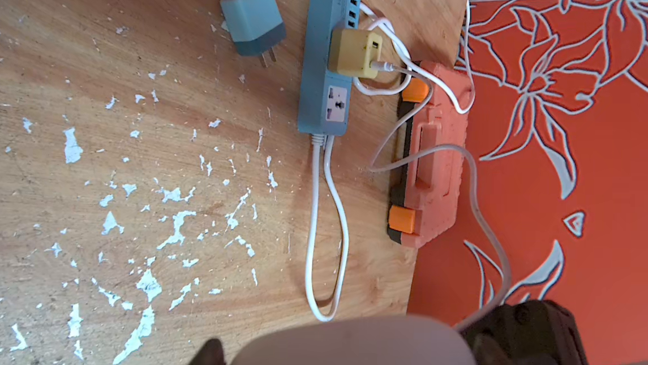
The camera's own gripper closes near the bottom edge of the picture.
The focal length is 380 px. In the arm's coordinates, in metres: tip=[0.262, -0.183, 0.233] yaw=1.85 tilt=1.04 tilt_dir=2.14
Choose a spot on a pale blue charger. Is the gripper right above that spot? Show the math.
Pale blue charger: pixel (253, 22)
Going straight down, the gripper lands at: (8, 194)
Error right in the image ≈ 0.158 m
Error up in the image ≈ 0.091 m
Image right, in the arm's axes = (cos(yaw), sin(yaw)) = (cos(1.85), sin(1.85)) = (-0.276, 0.961)
Image up, in the arm's axes = (-sin(yaw), cos(yaw)) = (-0.961, -0.276)
Move = error right × image right + error up × image up = 0.158 × (-0.276, 0.961) + 0.091 × (-0.961, -0.276) = (-0.131, 0.127) m
Target = tip + move = (0.262, -0.183) + (-0.131, 0.127) = (0.131, -0.056) m
Distance to move = √((-0.131)² + 0.127²) = 0.182 m
Lined up (within 0.02 m)? 0.182 ≥ 0.02, so no
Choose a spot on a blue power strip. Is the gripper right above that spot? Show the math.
Blue power strip: pixel (321, 53)
Going straight down, the gripper lands at: (8, 194)
Error right in the image ≈ 0.251 m
Error up in the image ≈ 0.067 m
Image right, in the arm's axes = (cos(yaw), sin(yaw)) = (cos(1.85), sin(1.85)) = (-0.276, 0.961)
Image up, in the arm's axes = (-sin(yaw), cos(yaw)) = (-0.961, -0.276)
Move = error right × image right + error up × image up = 0.251 × (-0.276, 0.961) + 0.067 × (-0.961, -0.276) = (-0.134, 0.223) m
Target = tip + move = (0.262, -0.183) + (-0.134, 0.223) = (0.128, 0.040) m
Distance to move = √((-0.134)² + 0.223²) = 0.260 m
Lined up (within 0.02 m)? 0.260 ≥ 0.02, so no
